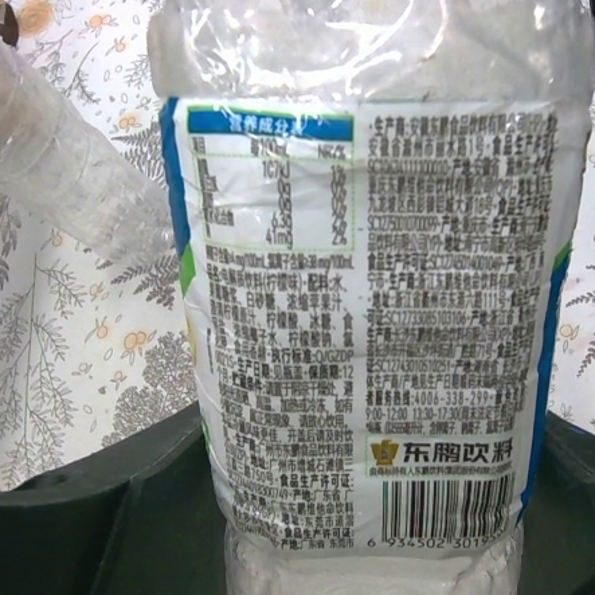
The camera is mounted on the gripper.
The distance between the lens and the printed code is 8 centimetres.
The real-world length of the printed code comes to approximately 2 centimetres.
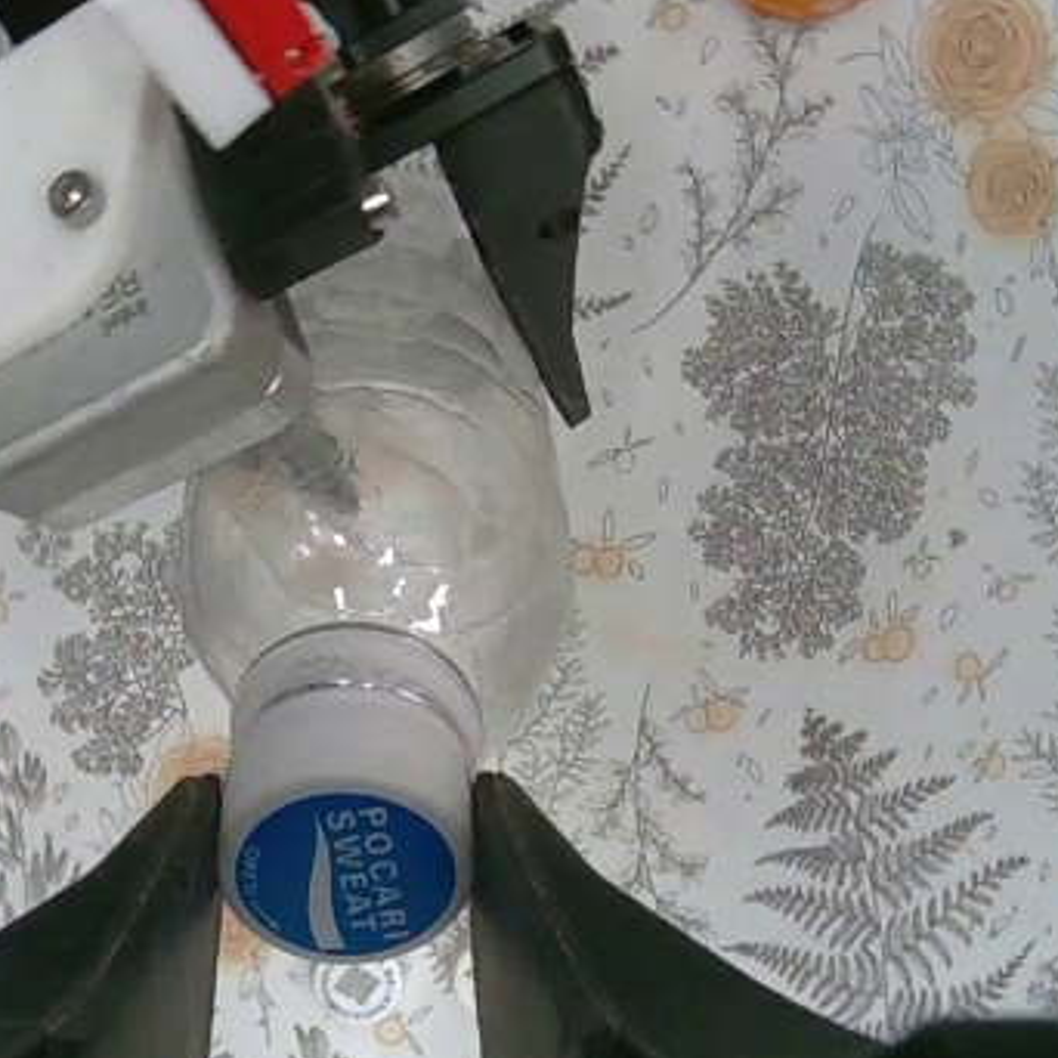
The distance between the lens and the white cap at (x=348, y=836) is 13 centimetres.
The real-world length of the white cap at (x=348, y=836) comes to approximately 4 centimetres.
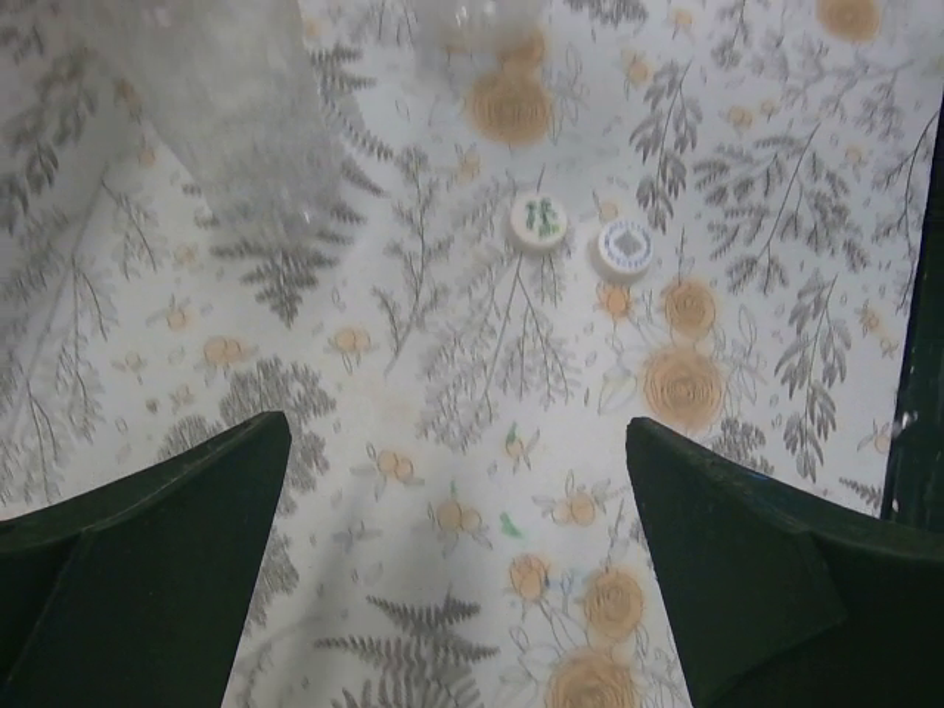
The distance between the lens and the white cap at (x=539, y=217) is 28 centimetres.
